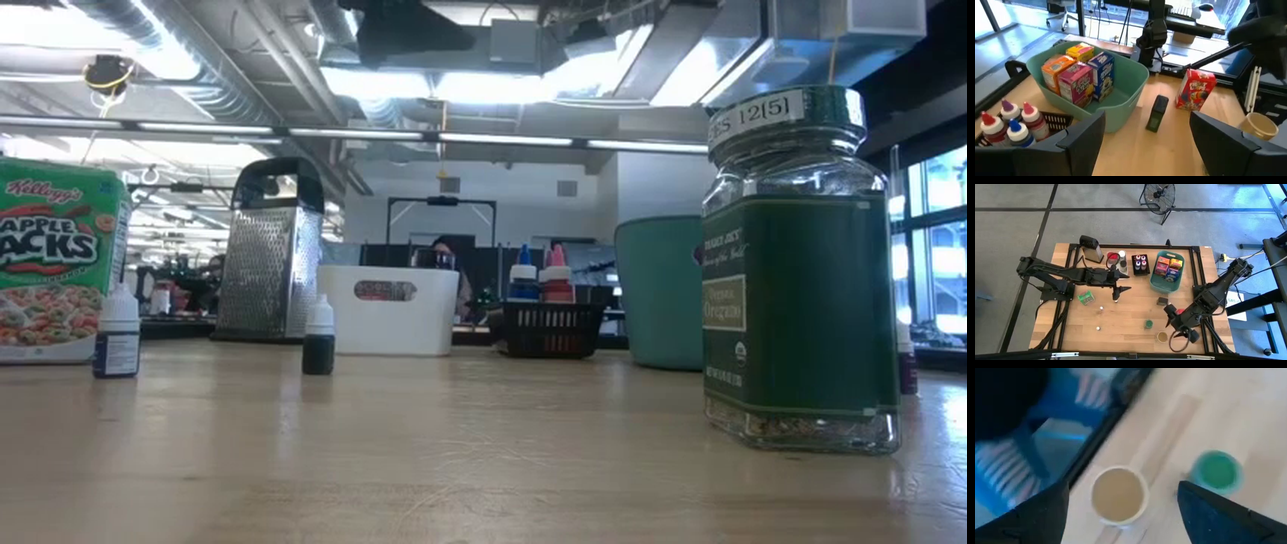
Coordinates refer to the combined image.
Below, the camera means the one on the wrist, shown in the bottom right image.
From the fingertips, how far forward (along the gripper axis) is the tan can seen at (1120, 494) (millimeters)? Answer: Estimated 100 mm.
